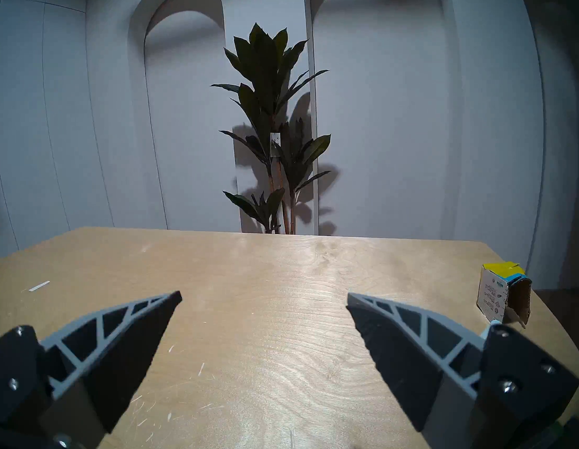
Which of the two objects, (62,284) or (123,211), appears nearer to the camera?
(62,284)

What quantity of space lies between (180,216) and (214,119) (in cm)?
83.8

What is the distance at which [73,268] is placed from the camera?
0.47 m

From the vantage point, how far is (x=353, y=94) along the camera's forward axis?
1.51 meters

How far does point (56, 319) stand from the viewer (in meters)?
0.31

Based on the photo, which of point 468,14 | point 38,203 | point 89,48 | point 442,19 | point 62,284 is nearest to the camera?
point 62,284

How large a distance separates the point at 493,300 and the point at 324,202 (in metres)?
1.48

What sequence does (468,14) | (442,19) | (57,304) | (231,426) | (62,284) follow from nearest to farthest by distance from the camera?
(231,426) < (57,304) < (62,284) < (468,14) < (442,19)

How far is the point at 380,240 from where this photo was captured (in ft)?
1.82

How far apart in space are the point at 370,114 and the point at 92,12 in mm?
2220

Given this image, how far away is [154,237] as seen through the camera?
65.1cm

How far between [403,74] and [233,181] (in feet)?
4.20

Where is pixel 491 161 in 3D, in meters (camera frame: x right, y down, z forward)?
(1.072, -0.330, 1.263)

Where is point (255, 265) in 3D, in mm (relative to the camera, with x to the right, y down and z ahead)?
(-63, 76, 468)

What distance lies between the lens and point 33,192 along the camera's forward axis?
1.31 meters

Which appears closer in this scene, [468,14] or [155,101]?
[468,14]

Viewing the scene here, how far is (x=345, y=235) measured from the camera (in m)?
1.77

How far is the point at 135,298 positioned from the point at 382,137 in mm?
1558

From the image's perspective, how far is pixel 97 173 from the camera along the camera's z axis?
5.955 ft

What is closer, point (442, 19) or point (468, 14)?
point (468, 14)

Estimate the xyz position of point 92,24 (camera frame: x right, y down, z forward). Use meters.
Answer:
(-1.484, -1.559, 1.482)

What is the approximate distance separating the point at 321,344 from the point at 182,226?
201.2cm

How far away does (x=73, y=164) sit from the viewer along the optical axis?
5.226 feet
